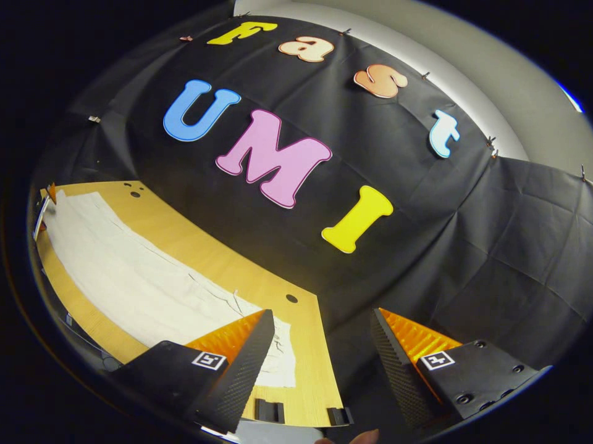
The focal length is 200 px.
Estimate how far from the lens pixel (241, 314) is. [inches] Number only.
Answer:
20.0
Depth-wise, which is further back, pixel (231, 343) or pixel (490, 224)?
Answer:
pixel (490, 224)
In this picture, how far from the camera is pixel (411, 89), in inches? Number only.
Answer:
23.6
